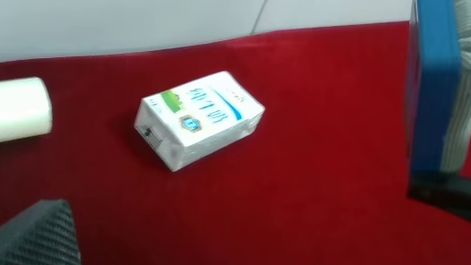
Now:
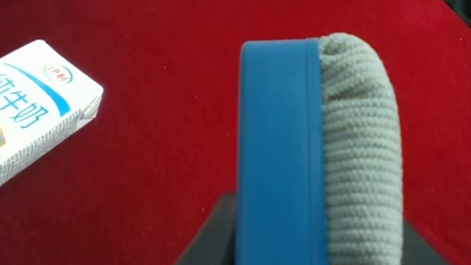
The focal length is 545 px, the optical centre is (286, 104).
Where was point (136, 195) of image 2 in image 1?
[276, 191]
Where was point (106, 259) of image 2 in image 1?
[254, 227]
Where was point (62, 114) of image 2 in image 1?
[237, 119]
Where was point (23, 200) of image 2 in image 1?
[202, 177]
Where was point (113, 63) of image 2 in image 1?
[264, 101]
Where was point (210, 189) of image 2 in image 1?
[330, 199]
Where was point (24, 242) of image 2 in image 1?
[201, 203]
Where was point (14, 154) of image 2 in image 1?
[206, 138]
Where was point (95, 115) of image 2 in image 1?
[251, 132]
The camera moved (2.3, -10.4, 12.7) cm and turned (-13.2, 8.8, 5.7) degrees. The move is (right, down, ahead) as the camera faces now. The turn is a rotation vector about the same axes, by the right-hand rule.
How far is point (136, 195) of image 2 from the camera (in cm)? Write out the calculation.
Same point in image 1: (276, 191)
Lens distortion: small
With the camera's turn undone = (276, 191) rotated by (13.2, -8.8, -5.7) degrees = (194, 70)
Disparity in y = 70 - 195 = -125 px
Pixels from centre = 70 - 104 = -34 px
Depth = (focal length * move down - pixels from centre * move ahead) / disparity = (545 * (-10.4) - (-34) * 12.7) / (-125) = (-5668 - (-431.8)) / (-125) = -5236.2 / (-125) = 41.9 cm
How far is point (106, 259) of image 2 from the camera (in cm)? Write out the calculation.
Same point in image 1: (254, 227)
Lens distortion: small
With the camera's turn undone = (254, 227) rotated by (13.2, -8.8, -5.7) degrees = (176, 107)
Disparity in y = 107 - 259 = -152 px
Pixels from centre = 107 - 104 = 3 px
Depth = (focal length * move down - pixels from centre * move ahead) / disparity = (545 * (-10.4) - 3 * 12.7) / (-152) = (-5668 - 38.1) / (-152) = -5706.1 / (-152) = 37.5 cm
